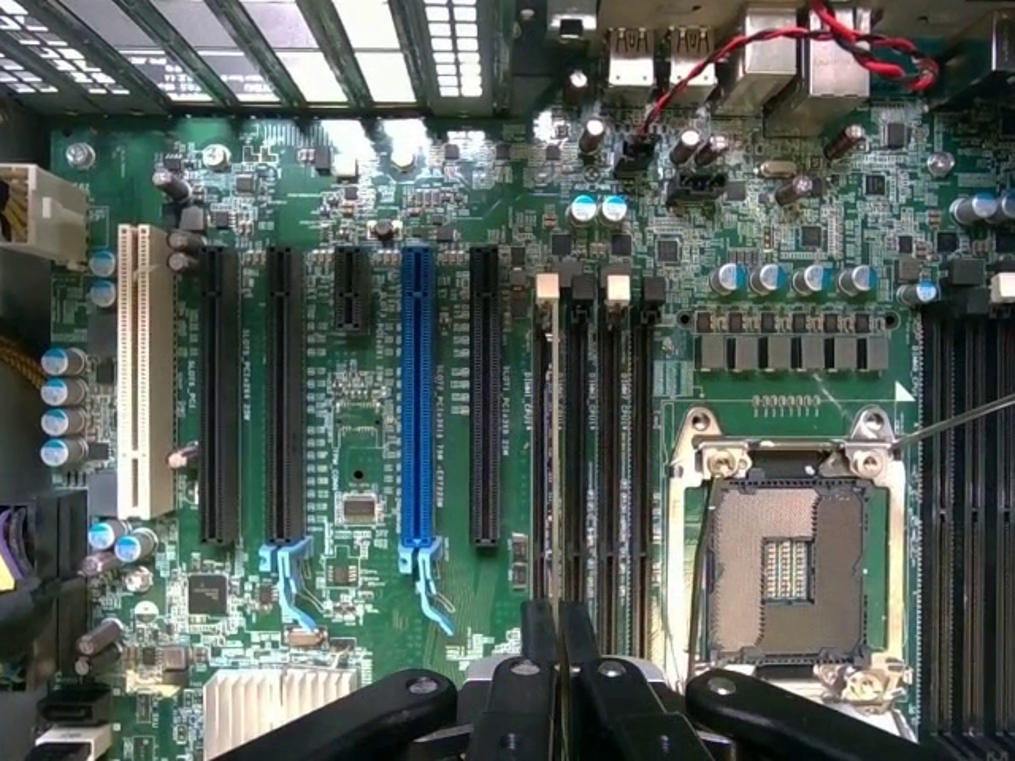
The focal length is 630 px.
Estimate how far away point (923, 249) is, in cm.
19.8
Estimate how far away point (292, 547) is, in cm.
18.5
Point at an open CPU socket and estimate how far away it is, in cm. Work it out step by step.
Pixel: (790, 571)
Opposite edges: (665, 561), (904, 561)
Apparent span = 904 - 665 = 239 px
Physical span ≈ 7.8 cm
Depth = focal length * physical span / apparent span = 630 * 7.8 / 239 = 20.6 cm
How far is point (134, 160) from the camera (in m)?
0.19
